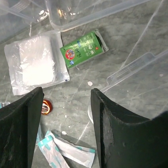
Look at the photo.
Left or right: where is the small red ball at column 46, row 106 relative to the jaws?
Left
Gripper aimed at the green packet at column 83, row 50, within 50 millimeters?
Yes
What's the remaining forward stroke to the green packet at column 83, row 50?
80 millimeters
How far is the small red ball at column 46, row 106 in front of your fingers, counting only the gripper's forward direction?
38 millimeters
